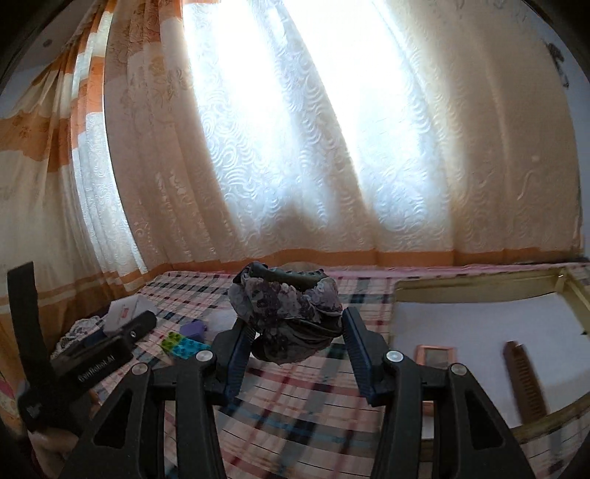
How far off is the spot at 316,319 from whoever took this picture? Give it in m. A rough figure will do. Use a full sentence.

The estimated depth of the spot at 316,319 from the camera is 0.10 m.

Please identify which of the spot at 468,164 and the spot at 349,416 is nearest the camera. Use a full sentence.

The nearer to the camera, of the spot at 468,164 and the spot at 349,416, is the spot at 349,416.

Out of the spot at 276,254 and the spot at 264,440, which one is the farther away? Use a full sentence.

Out of the spot at 276,254 and the spot at 264,440, the one further from the camera is the spot at 276,254.

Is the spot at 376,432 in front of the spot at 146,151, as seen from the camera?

yep

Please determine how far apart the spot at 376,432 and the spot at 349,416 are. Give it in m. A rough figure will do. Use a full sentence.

The estimated distance from the spot at 349,416 to the spot at 376,432 is 0.03 m.

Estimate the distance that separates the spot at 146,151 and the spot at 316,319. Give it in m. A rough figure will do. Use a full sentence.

The real-world distance between the spot at 146,151 and the spot at 316,319 is approximately 0.62 m.

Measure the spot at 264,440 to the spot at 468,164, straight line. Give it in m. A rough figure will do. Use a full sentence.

The spot at 264,440 and the spot at 468,164 sit about 0.43 m from each other.

